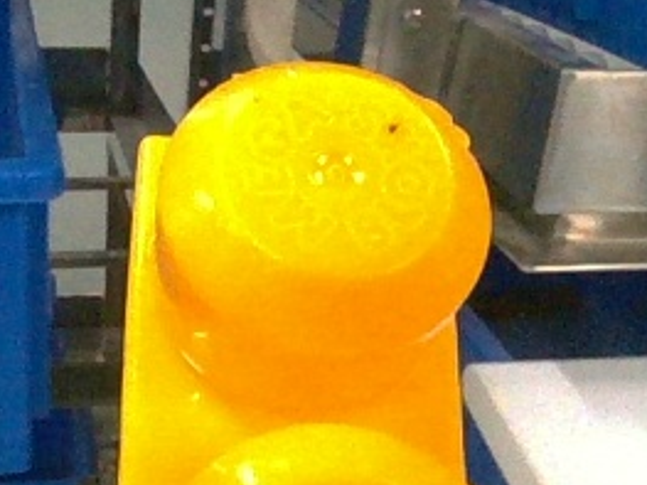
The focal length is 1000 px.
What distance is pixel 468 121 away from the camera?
55.4 cm

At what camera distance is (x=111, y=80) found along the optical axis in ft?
3.46

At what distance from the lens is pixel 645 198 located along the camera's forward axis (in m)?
0.51

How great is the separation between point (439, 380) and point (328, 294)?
0.061 feet

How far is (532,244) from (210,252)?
47.2 centimetres

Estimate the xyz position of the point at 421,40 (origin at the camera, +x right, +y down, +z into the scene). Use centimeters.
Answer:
(5.0, -10.8, 55.9)

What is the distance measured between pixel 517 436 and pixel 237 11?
29.2cm

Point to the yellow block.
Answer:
(316,468)

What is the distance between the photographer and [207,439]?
75 millimetres

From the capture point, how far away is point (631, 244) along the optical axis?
21.01 inches

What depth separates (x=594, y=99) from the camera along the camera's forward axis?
479 mm

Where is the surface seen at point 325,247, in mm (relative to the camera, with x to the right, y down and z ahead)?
(0, 0, 68)

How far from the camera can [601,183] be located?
0.50m

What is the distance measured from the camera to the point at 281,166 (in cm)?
7.0
